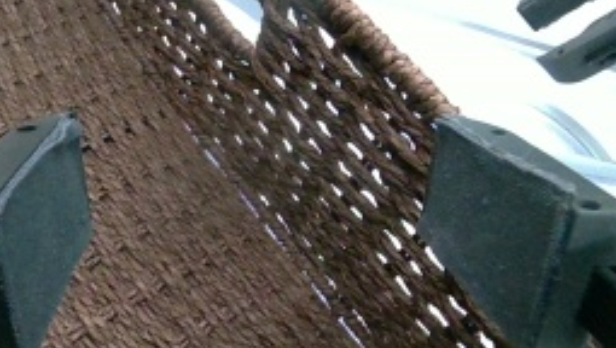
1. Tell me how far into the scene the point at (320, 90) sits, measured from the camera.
~17.8 cm
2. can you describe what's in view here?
a brown woven surface, maybe a basket or a piece of wicker furniture, fills most of the view, with bright light showing through gaps in the weave. dark grey gripper fingers come in from the left and right sides. the upper right is a bright, whitish area with another dark piece at the corner.
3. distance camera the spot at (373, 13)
~34.9 cm
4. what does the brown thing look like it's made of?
it looks like woven wicker or a similar twisted fibre.
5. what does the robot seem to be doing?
maybe reaching for or handling the woven item
